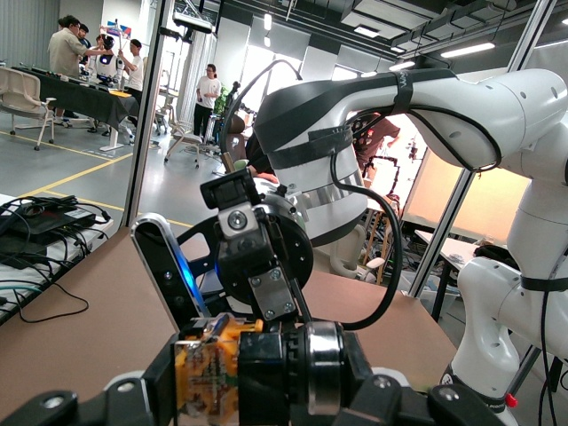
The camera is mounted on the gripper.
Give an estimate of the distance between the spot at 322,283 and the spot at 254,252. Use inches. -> About 44.6 inches.
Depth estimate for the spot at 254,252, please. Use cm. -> The camera is 24.8 centimetres from the spot at 254,252.
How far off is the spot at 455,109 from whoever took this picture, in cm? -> It's roughly 43.6 centimetres from the lens.
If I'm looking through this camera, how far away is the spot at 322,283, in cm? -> Looks like 134.4 centimetres.
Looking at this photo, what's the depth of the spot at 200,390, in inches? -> Estimated at 5.0 inches.
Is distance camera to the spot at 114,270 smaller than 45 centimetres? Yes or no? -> no
